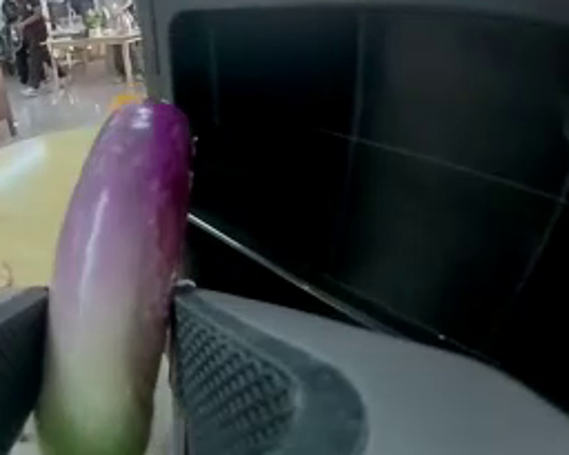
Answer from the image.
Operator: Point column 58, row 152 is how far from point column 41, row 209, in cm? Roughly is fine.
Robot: around 24 cm
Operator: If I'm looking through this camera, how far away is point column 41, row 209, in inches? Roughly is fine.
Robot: around 19 in
